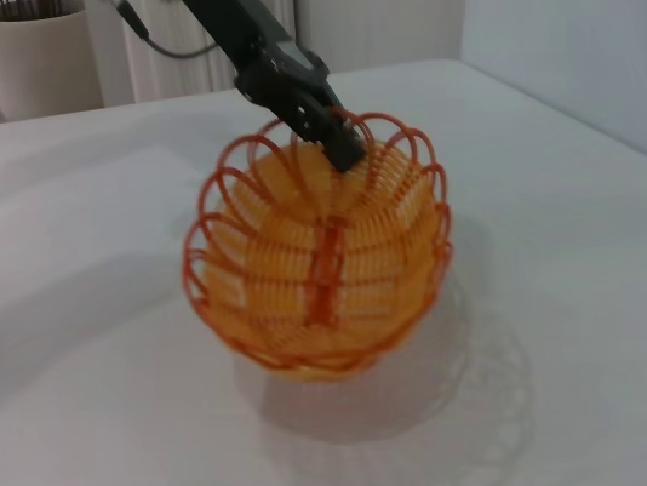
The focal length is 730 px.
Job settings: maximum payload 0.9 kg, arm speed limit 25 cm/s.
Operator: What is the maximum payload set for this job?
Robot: The maximum payload is set to 0.9 kg.
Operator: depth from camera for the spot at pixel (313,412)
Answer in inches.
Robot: approx. 13.6 inches
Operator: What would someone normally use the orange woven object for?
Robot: Holding fruit, bread or small items
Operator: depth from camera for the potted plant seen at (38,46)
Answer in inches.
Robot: approx. 75.2 inches
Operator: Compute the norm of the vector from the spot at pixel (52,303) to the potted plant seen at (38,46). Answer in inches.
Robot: approx. 66.1 inches
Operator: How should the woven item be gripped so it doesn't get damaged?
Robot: Grip it gently by the rim so the thin woven strands don't bend or snap.
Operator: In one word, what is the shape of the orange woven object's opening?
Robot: Oval
